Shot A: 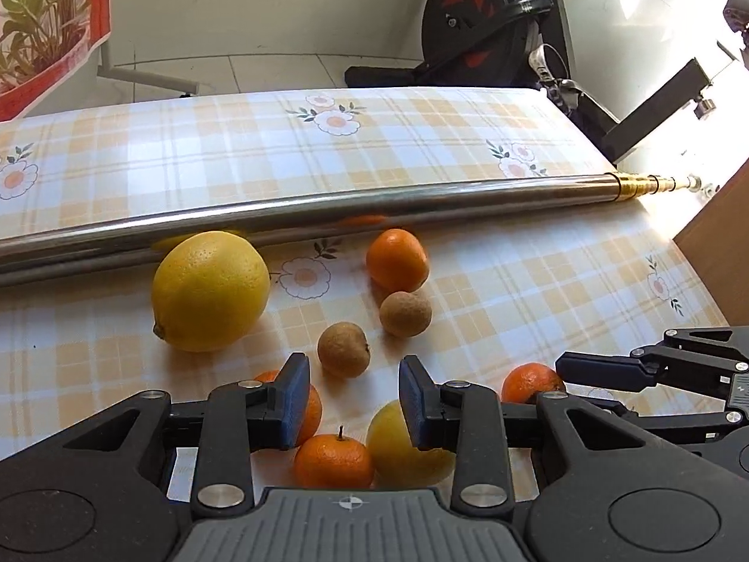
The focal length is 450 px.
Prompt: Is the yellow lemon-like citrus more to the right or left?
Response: left

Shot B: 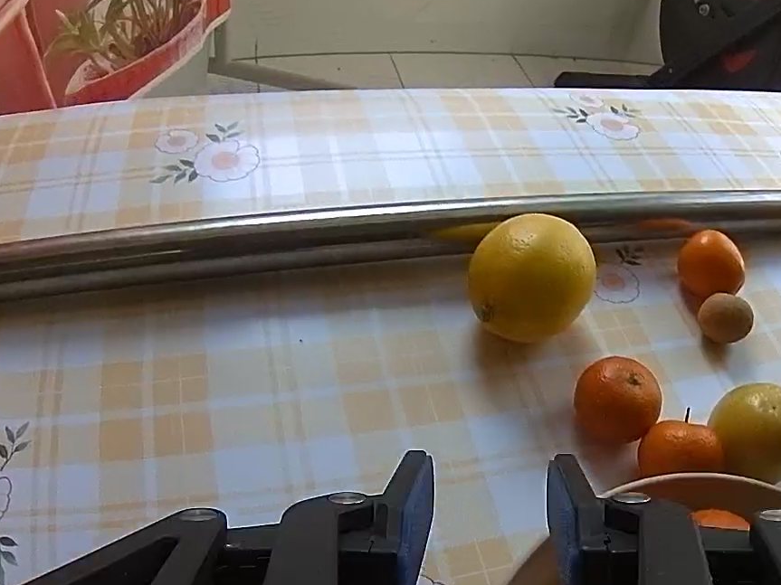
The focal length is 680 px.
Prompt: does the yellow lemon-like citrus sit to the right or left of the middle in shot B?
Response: right

